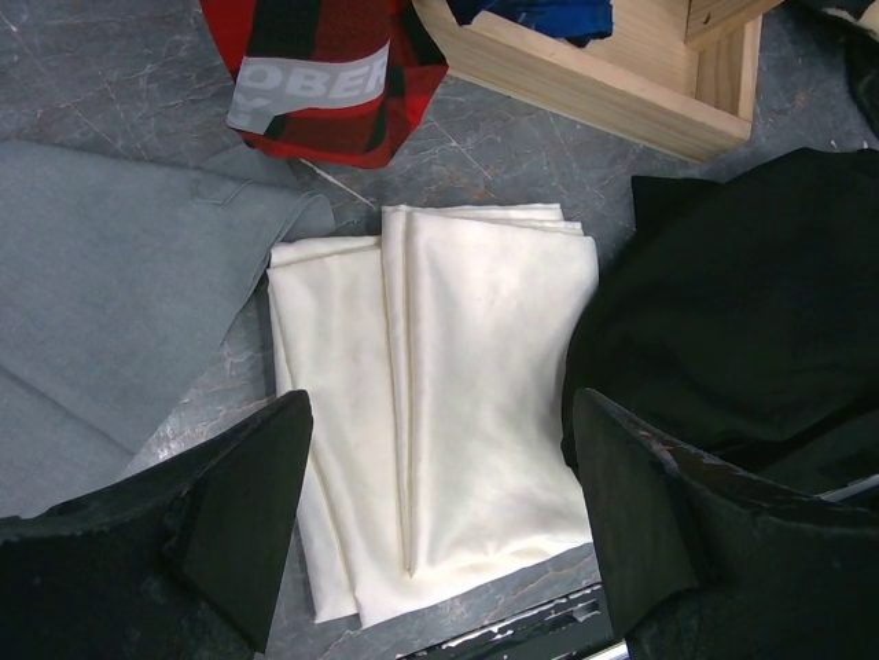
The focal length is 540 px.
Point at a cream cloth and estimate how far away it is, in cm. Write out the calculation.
Position in the image: (440, 384)
Edges: (426, 210), (461, 593)
Span in pixels = √((461 − 426)² + (593 − 210)²) = 385 px
True span ≈ 24.6 cm
Depth = focal length × true span ÷ span in pixels = 540 × 24.6 ÷ 385 = 34.5 cm
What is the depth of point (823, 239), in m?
0.404
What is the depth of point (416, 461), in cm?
33.1
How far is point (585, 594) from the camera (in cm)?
39.0
